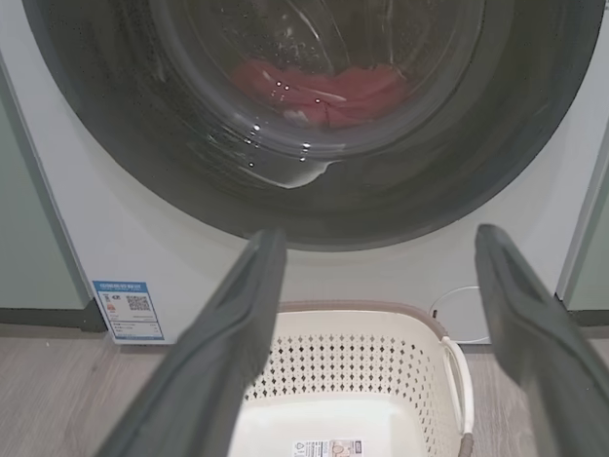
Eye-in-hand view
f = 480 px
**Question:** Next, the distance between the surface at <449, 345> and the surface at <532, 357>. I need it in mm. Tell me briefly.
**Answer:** About 486 mm apart.

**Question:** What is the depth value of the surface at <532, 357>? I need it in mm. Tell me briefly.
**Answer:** Depth: 71 mm.

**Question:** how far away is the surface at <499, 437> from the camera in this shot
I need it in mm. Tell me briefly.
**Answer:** It's about 606 mm away.

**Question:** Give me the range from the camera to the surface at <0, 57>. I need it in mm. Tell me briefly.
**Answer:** Somewhere near 542 mm.

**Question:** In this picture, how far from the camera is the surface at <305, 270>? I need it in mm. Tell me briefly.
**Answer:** Estimated at 633 mm.

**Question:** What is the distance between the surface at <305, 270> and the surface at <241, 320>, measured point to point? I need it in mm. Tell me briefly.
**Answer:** Close to 547 mm.

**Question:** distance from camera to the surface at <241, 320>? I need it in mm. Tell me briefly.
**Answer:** That's 88 mm.

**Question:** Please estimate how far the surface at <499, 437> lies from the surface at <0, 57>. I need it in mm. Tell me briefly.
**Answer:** Roughly 729 mm.

